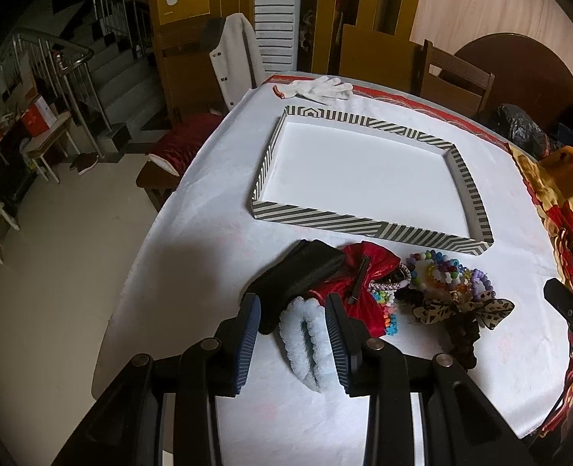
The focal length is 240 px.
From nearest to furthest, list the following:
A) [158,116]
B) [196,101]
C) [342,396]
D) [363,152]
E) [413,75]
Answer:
[342,396], [363,152], [413,75], [196,101], [158,116]

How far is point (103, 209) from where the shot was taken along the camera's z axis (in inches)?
48.91

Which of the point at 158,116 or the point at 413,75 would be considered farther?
the point at 158,116

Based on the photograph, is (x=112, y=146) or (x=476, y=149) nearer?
(x=476, y=149)

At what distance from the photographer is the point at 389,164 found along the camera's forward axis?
34.5 centimetres

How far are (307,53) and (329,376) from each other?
1.31m

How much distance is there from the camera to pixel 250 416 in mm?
169

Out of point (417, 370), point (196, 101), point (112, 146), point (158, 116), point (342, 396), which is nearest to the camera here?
point (417, 370)

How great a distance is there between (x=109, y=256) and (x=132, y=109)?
5.137 ft

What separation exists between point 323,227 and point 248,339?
0.20 meters

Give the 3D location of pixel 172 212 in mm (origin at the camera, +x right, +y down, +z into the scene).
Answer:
(-157, -29, 296)

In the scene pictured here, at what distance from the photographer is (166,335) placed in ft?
0.68

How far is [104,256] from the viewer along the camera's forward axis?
1.06 metres

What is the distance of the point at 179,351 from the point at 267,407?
0.10m

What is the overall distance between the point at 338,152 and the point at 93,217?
164.4 cm

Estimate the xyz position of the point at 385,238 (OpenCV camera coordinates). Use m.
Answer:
(0.121, 0.006, 0.268)

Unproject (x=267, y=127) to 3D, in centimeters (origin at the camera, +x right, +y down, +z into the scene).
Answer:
(-3.5, -19.0, 39.2)

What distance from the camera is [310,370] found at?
0.558 feet

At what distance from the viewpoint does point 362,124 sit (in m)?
0.37

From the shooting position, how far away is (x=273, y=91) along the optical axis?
47.8cm

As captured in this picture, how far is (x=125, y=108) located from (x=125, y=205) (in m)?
1.20

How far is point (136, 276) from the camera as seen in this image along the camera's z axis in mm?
242

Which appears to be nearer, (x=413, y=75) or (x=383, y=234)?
(x=383, y=234)
